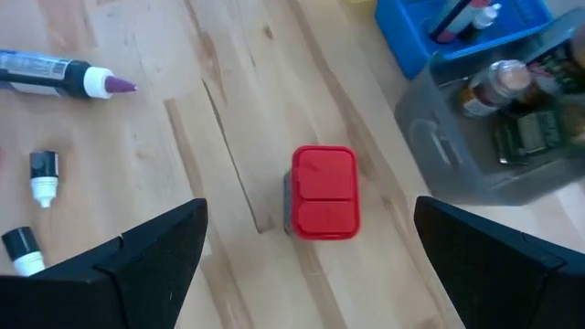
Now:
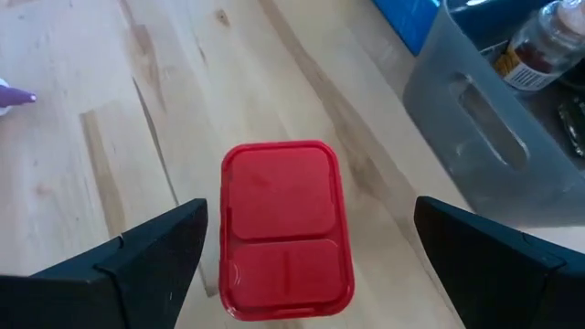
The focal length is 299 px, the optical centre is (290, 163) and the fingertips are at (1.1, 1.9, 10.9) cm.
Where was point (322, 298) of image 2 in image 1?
[344, 230]
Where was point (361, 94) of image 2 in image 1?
[366, 104]
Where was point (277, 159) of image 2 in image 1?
[325, 157]
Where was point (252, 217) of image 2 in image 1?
[310, 187]
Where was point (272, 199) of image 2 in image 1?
[321, 179]
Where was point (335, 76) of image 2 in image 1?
[348, 88]
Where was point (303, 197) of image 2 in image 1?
[337, 179]
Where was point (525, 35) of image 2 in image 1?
[479, 80]
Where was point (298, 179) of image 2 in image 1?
[336, 169]
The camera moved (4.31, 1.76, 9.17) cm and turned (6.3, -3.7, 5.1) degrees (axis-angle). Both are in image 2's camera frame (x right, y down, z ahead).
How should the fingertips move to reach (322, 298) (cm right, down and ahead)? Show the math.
Same point in image 1: (344, 230)
Lens distortion: small
Corrected for the turn = (344, 230) rotated by (-6.3, 3.7, -5.1) degrees = (374, 261)
Shift in x = 374 - 322 = 52 px
Pixels from centre = 374 - 290 = 84 px
Depth = (focal length · move right - pixels from centre · move ahead) / shift = (299 · 4.31 - 84 · 9.17) / 52 = (1288.69 - 770.28) / 52 = 518.41 / 52 = 10.0 cm
Right of the camera = (x - centre x) · depth / focal length = (322 - 290) · 10.0 / 299 = 1.1 cm
Down from the camera = (y - centre y) · depth / focal length = (298 - 163) · 10.0 / 299 = 4.5 cm
From the fingertips = (right, down, depth) - fingertips = (1.1, 4.5, 10.0) - (1.1, 1.9, 10.9) = (0.0, 2.6, -0.9) cm
Would closing now pinch that exact spot? no
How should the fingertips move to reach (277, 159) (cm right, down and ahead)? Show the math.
Same point in image 1: (325, 157)
Lens distortion: small
Corrected for the turn = (325, 157) rotated by (-6.3, 3.7, -5.1) degrees = (346, 186)
Shift in x = 346 - 277 = 69 px
Pixels from centre = 346 - 290 = 56 px
Depth = (focal length · move right - pixels from centre · move ahead) / shift = (299 · 4.31 - 56 · 9.17) / 69 = (1288.69 - 513.52) / 69 = 775.17 / 69 = 11.2 cm
Right of the camera = (x - centre x) · depth / focal length = (277 - 290) · 11.2 / 299 = -0.5 cm
Down from the camera = (y - centre y) · depth / focal length = (159 - 163) · 11.2 / 299 = -0.1 cm
From the fingertips = (right, down, depth) - fingertips = (-0.5, -0.1, 11.2) - (1.1, 1.9, 10.9) = (-1.6, -2.0, 0.3) cm
Would closing now pinch that exact spot? maybe
